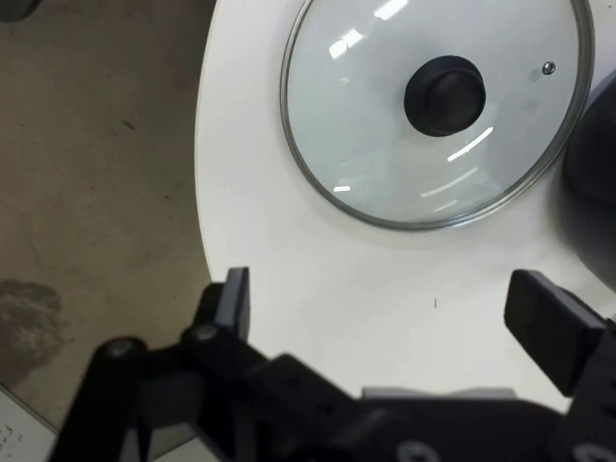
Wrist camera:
(1) How far from the camera would you say the spot at x=83, y=219 is? Reply in plain English.
Solution: 48.4 in.
(2) What distance separates the spot at x=276, y=251 from the camera? Reply in plain English.
Solution: 17.8 in from the camera.
(3) Give me the direct distance from the spot at x=384, y=316 to the spot at x=473, y=244. Reply in plain English.
Solution: 4.5 in
(4) I'd like the distance from the camera to the spot at x=148, y=308. Reply in plain English.
Solution: Roughly 53.3 in.
(5) Please tell me the depth of the spot at x=100, y=375 as seen from the camera. Reply in plain English.
Solution: I'd estimate 3.8 in.
(6) Checking: how far is the spot at x=473, y=244 from my camera right now? Reply in plain English.
Solution: Around 18.2 in.
(7) Is the distance from the camera to the spot at x=232, y=172 greater than the distance to the spot at x=384, y=316?
Solution: Nope.
(8) Could you work out the distance between the spot at x=148, y=308 and the spot at x=83, y=219? Reply in plain English.
Solution: Straight line: 12.4 in.
